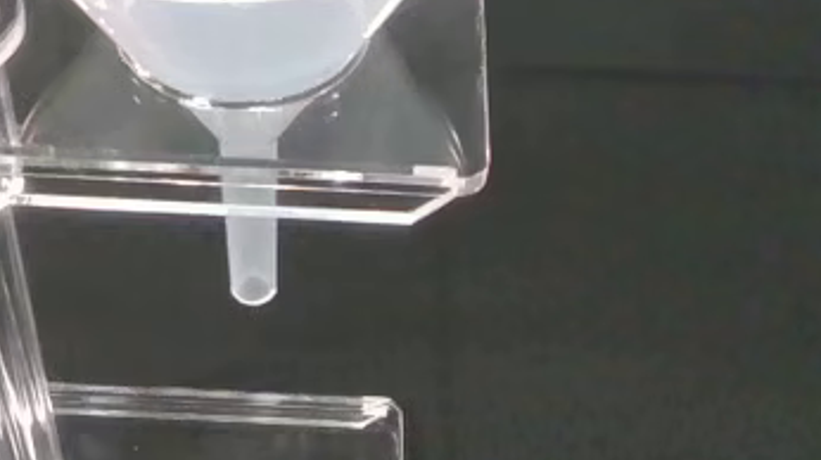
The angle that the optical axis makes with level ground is 48°.
